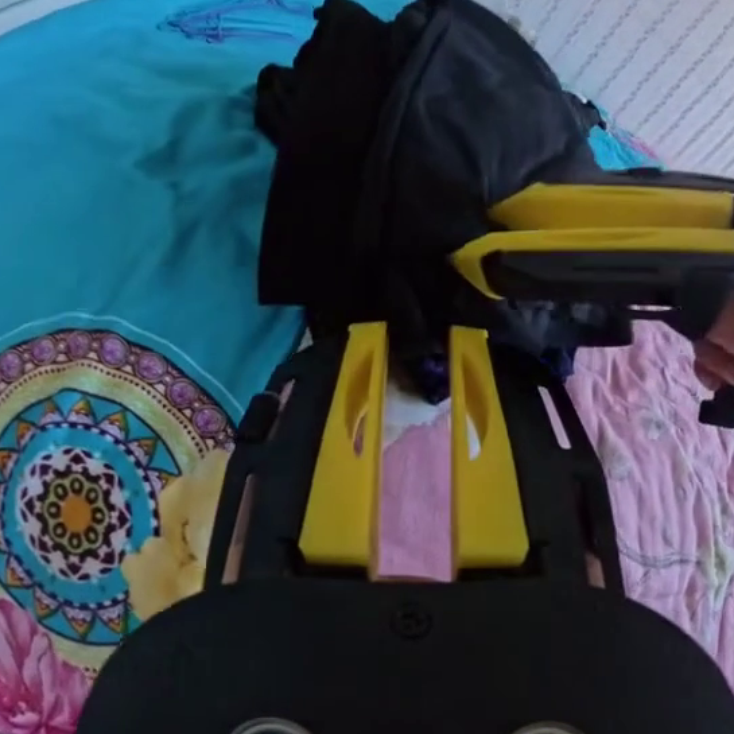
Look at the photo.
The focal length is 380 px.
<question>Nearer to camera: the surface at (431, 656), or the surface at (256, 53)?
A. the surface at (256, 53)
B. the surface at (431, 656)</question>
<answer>B. the surface at (431, 656)</answer>
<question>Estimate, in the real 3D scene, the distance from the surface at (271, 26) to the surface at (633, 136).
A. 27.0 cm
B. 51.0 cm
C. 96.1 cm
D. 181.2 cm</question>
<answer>D. 181.2 cm</answer>
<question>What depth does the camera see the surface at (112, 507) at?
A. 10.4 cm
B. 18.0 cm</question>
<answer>B. 18.0 cm</answer>
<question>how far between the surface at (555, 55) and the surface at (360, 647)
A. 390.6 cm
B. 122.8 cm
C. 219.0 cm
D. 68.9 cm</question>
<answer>C. 219.0 cm</answer>
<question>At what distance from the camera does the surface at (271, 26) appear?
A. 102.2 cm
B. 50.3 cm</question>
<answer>B. 50.3 cm</answer>
